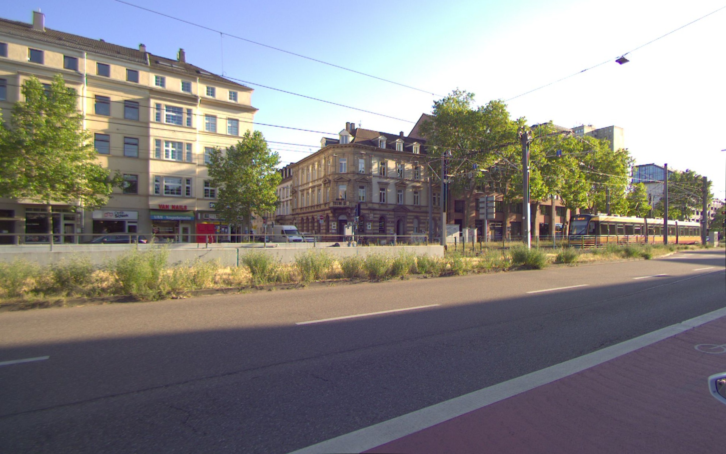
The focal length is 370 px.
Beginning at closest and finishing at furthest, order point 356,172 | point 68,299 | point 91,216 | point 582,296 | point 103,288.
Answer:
point 68,299, point 103,288, point 582,296, point 91,216, point 356,172

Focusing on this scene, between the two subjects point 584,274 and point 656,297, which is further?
point 584,274

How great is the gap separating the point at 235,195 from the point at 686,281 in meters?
31.0

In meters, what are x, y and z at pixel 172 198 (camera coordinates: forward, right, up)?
(36.79, -19.12, 3.02)

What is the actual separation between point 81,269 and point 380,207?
156 feet

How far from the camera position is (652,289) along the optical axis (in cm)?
978

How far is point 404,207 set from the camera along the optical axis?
56001 mm

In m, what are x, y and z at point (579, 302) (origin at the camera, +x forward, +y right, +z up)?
(7.79, 4.48, -1.45)

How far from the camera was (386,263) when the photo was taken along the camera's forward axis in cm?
1048

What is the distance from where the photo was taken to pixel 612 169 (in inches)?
2357

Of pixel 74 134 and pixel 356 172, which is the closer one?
pixel 74 134

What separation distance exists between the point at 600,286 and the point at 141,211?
3837 centimetres

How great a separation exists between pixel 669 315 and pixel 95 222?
158ft

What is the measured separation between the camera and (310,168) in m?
59.1

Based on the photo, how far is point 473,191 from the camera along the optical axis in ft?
212

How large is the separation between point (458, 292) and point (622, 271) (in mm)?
8767

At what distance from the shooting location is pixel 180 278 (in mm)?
7936

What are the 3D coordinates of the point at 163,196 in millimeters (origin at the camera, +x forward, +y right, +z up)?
(36316, -19755, 3156)

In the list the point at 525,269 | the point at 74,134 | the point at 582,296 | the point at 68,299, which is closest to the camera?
the point at 68,299

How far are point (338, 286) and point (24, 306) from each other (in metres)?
5.83

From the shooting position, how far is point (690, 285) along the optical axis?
1052 cm

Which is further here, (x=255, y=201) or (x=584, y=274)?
(x=255, y=201)

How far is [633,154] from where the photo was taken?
66.9 meters
